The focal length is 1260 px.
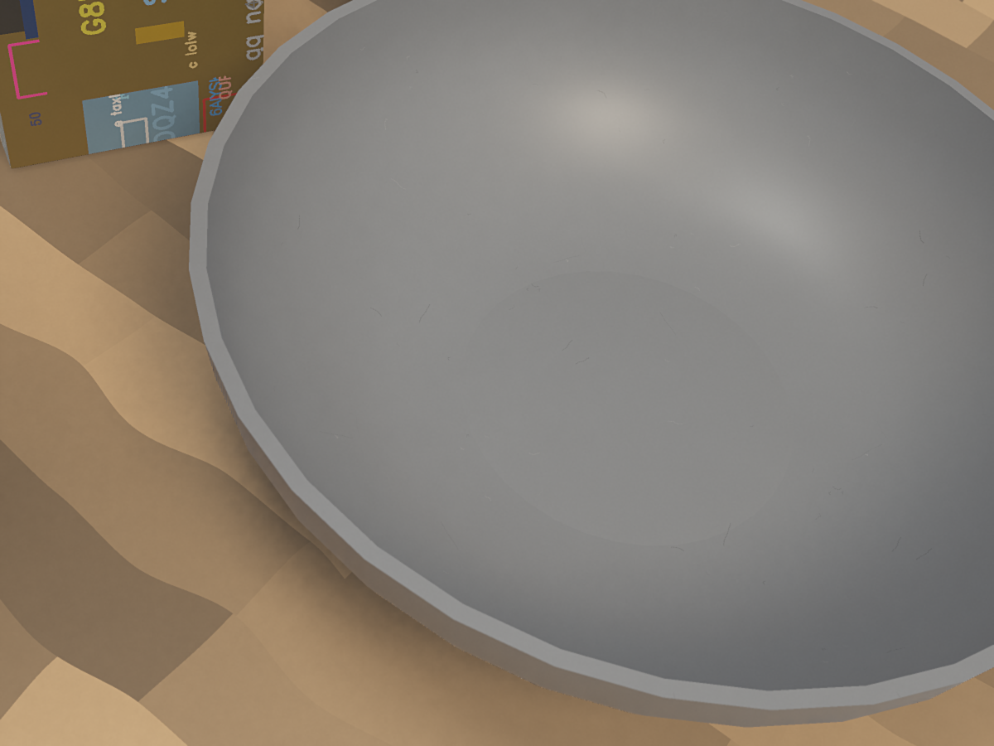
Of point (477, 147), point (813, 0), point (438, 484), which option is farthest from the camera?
point (813, 0)

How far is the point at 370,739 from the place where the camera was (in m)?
0.229

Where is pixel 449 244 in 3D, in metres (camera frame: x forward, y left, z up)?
(0.297, 0.011, 0.030)

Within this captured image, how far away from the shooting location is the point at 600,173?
1.033ft

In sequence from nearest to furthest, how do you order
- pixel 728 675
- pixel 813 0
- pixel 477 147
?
1. pixel 728 675
2. pixel 477 147
3. pixel 813 0

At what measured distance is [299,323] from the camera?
26.0 centimetres

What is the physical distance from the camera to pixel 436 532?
246 mm

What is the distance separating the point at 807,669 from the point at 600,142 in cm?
14.4

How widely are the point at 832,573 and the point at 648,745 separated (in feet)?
0.174

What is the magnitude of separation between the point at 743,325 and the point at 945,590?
3.30 inches

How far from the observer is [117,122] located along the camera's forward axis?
0.303 metres

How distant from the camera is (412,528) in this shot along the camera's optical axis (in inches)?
9.57

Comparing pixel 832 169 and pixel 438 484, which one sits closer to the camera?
pixel 438 484

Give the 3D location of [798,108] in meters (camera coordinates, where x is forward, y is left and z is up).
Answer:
(0.312, -0.074, 0.065)

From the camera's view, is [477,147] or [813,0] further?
[813,0]

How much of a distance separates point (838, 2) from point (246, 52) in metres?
0.198

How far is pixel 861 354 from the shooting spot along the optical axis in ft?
0.969

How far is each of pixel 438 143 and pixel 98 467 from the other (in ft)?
0.357

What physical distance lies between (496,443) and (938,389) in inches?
3.96

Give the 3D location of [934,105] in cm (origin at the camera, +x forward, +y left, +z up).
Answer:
(29.4, -10.2, 6.2)

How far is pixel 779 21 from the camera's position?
11.97 inches

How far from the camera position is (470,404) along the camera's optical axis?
27.4cm

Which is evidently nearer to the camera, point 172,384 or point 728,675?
point 728,675
